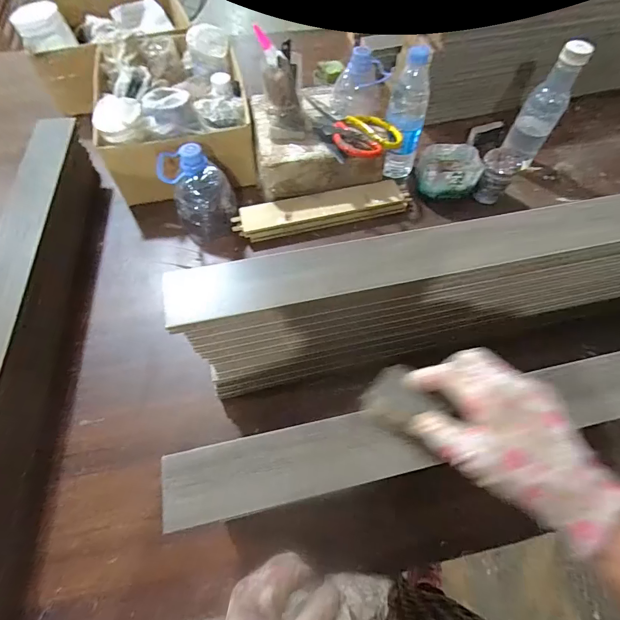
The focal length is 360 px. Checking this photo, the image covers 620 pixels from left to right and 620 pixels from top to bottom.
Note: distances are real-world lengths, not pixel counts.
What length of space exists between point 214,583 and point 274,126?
0.63 metres

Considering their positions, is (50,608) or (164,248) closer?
(50,608)

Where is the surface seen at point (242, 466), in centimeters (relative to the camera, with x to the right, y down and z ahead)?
(-6.1, 14.1, 32.5)

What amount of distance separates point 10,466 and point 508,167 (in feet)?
2.71

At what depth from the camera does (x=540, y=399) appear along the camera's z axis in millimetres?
258

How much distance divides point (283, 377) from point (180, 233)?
0.34 m

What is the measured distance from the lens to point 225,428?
0.47 meters

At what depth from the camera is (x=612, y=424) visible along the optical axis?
1.543 feet

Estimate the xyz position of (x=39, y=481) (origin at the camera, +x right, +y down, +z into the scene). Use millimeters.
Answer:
(-329, 209, 438)

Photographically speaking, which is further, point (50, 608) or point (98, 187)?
point (98, 187)

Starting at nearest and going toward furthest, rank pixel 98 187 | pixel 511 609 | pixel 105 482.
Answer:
pixel 105 482
pixel 98 187
pixel 511 609

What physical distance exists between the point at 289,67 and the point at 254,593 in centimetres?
65.7

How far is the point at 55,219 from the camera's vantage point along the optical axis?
0.53 m

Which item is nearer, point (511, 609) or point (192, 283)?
point (192, 283)

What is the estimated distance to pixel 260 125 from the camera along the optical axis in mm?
631

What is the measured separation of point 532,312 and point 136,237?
629 millimetres

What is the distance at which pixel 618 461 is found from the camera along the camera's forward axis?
46.5 cm

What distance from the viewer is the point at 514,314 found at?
0.48 metres

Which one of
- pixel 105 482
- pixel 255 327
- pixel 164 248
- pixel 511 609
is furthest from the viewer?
pixel 511 609

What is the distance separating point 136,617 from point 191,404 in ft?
0.73

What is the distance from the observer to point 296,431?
0.34 meters

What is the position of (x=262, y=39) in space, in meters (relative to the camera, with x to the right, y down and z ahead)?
(-0.071, -0.411, 0.546)

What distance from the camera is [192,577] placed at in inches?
15.36
